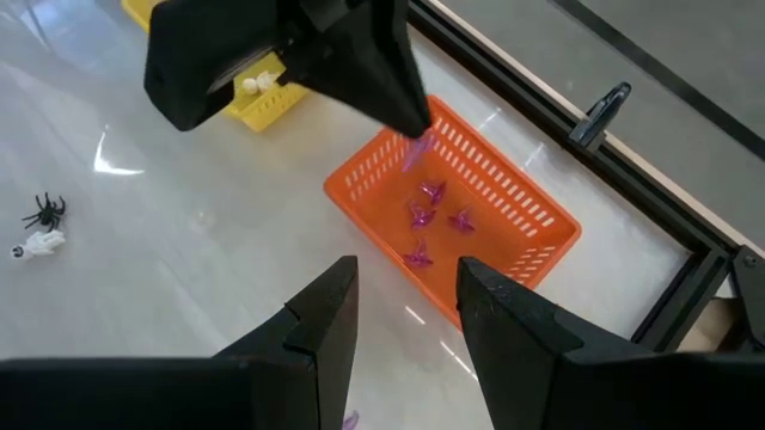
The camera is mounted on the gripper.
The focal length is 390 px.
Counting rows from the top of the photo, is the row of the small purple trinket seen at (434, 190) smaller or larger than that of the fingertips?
Smaller
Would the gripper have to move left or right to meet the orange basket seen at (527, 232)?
Right
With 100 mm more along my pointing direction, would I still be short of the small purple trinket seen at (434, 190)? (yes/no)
Yes
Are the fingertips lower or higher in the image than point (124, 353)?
Higher
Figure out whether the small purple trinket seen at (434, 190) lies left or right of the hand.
Right
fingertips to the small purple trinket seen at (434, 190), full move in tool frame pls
34 mm right; 41 mm down; 221 mm forward
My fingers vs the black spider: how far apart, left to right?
282 mm left
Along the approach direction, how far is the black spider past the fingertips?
198 mm
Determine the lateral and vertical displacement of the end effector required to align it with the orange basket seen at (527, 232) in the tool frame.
107 mm right; 68 mm down
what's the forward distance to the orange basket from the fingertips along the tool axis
192 mm
